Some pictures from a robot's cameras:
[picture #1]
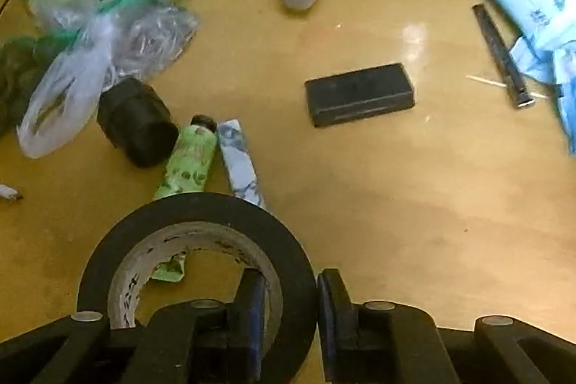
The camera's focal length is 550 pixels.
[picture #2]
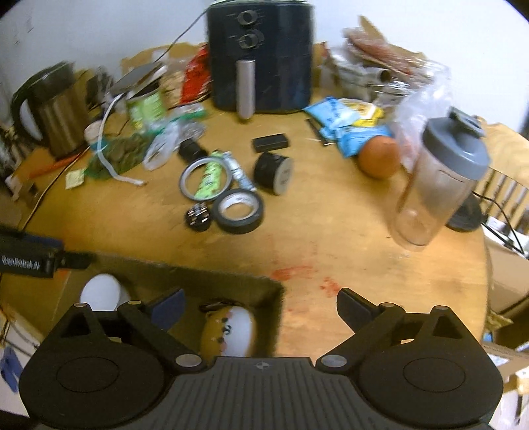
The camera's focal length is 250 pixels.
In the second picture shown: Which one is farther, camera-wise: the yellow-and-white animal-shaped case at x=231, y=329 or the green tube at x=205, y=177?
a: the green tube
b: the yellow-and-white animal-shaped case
a
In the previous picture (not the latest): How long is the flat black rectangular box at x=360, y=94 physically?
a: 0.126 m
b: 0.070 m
b
